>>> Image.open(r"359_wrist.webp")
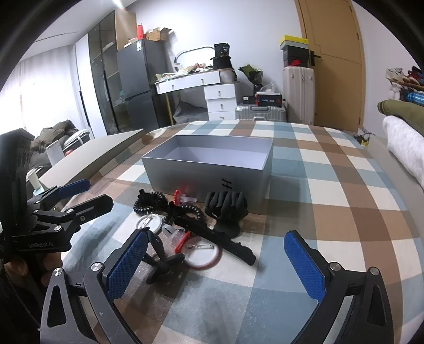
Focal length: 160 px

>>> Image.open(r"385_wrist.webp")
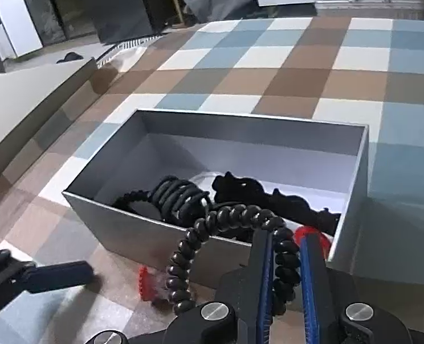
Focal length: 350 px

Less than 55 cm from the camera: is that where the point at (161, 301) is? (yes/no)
yes
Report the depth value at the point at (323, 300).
8.0 cm
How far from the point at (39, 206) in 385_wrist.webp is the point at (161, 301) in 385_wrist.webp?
19.4 cm
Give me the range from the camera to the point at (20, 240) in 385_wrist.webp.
30.7 cm
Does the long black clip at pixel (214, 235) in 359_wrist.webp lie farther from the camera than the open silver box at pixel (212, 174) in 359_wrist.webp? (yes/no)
no
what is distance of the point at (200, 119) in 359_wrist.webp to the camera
187.8 cm
